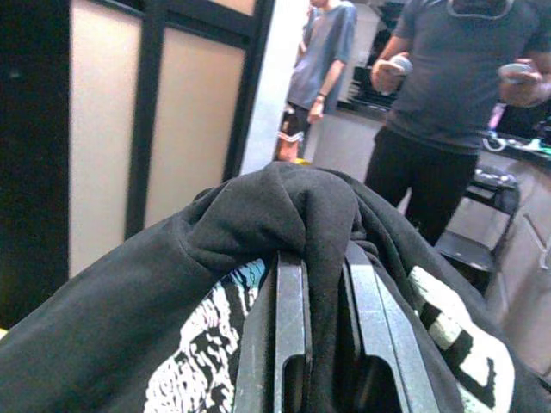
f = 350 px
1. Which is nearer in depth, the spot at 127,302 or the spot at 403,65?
the spot at 127,302
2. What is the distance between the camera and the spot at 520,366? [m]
0.096 m
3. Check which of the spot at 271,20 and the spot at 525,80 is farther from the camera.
the spot at 271,20
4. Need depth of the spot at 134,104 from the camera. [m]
0.821 m
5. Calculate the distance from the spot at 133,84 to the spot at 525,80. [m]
0.980 m
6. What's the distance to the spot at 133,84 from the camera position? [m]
0.797 m
